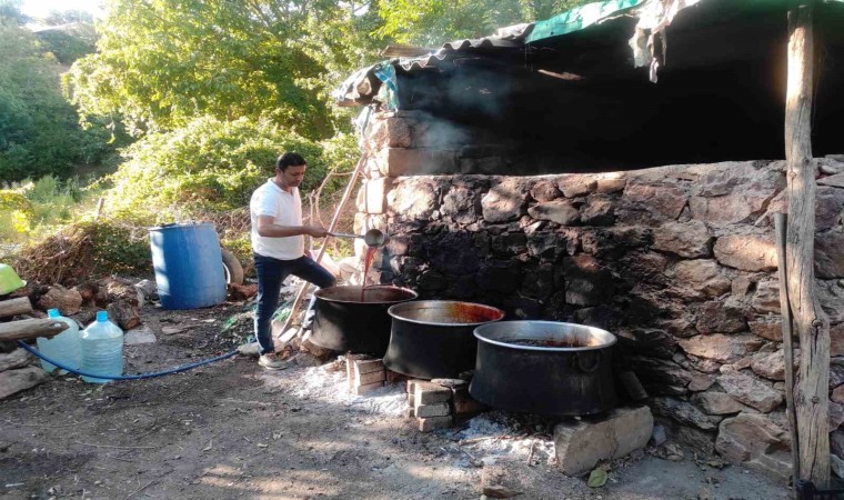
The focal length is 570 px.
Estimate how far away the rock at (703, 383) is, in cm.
300.2
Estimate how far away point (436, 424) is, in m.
3.367
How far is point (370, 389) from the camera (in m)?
3.977
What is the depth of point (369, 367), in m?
3.975
